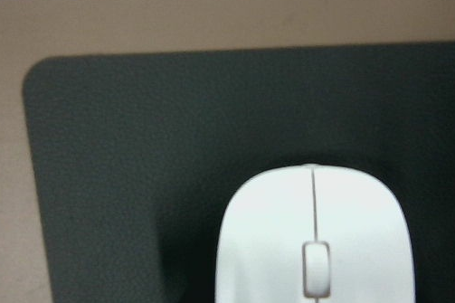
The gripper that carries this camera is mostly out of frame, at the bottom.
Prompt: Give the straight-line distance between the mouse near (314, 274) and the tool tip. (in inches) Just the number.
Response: 1.8

